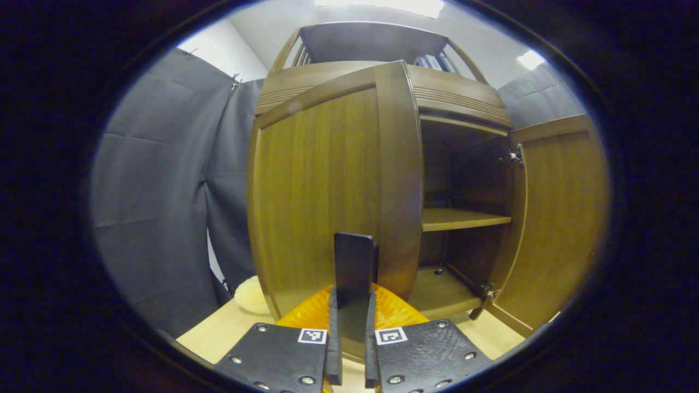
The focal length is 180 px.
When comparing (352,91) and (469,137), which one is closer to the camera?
(352,91)

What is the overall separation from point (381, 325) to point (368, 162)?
148 mm

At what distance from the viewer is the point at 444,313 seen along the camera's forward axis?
32.2 centimetres

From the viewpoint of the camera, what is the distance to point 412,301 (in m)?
0.407

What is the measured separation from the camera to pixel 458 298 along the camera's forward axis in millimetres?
371

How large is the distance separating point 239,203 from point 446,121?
99.8cm

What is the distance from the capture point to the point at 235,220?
83.3 cm

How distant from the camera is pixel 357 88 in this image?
159 millimetres

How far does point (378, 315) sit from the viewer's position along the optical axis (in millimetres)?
89

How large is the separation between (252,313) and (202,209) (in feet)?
2.326

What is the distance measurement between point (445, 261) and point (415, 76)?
29.08 inches

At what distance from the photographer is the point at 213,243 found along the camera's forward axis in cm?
80.4

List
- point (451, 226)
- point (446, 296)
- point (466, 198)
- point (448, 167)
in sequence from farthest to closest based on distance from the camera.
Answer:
point (448, 167)
point (466, 198)
point (446, 296)
point (451, 226)

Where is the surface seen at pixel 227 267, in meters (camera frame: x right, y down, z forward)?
(-0.773, 0.489, 0.840)

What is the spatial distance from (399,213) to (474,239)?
47.5 centimetres

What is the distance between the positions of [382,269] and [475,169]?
19.42 inches

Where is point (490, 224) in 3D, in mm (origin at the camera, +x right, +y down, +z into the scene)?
(315, 61, 290)

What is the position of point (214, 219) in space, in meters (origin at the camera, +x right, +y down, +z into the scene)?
(-0.786, 0.129, 0.803)

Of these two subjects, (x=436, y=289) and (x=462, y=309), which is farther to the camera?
(x=436, y=289)

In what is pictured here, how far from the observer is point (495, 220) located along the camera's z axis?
289 millimetres

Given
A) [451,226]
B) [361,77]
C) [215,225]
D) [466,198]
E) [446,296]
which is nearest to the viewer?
[361,77]

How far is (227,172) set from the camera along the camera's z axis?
2.693ft

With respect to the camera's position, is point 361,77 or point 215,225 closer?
point 361,77
